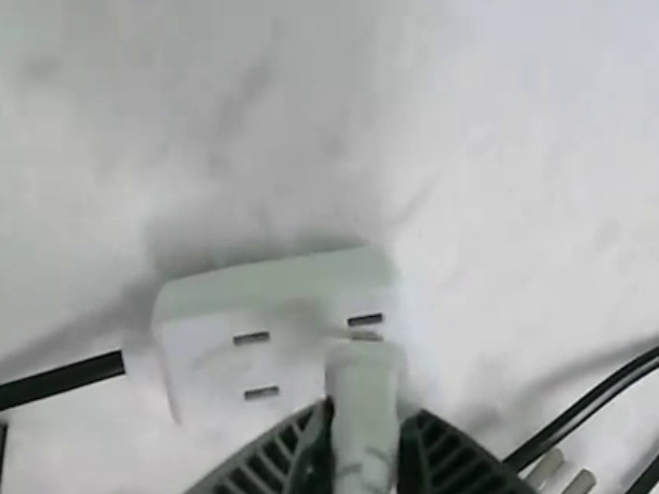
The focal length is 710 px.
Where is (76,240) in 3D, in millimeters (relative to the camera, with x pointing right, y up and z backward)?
(-52, 1, -154)

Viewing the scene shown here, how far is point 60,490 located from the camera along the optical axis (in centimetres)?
17.0

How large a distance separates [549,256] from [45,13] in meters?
0.12

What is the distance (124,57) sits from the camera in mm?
145

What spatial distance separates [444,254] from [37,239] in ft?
0.29

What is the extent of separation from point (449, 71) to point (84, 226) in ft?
0.27

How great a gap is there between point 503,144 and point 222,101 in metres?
0.06

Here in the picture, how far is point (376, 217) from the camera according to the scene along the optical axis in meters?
0.16

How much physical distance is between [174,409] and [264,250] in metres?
0.04

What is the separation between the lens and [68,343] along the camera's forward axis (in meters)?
0.16

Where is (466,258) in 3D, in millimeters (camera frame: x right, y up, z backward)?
(32, -3, -166)

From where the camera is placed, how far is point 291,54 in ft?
0.49

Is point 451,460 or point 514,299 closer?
point 451,460

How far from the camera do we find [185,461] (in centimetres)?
17.2

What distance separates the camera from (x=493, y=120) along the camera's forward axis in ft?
0.52

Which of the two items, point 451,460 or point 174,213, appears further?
point 174,213

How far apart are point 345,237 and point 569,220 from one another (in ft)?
0.18

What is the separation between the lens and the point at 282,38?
0.15 meters

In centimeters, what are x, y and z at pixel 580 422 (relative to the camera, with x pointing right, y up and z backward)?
(6.3, -4.4, -17.3)

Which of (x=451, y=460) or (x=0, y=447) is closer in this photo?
(x=451, y=460)

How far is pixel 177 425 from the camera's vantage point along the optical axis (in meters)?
0.17
